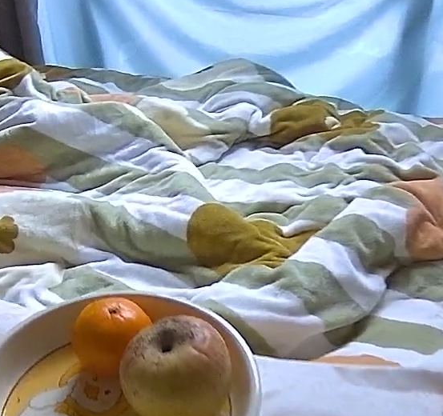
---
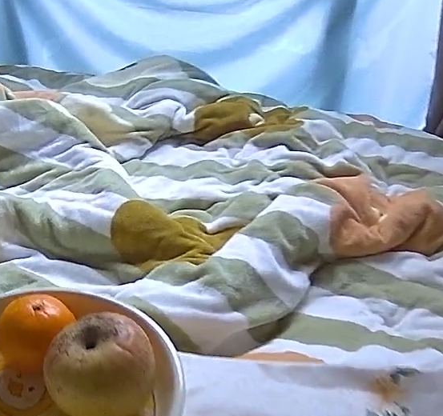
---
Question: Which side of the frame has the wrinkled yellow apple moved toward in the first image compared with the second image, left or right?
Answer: right

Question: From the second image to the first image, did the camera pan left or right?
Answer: left

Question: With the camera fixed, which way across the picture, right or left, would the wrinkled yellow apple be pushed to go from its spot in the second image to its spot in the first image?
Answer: right

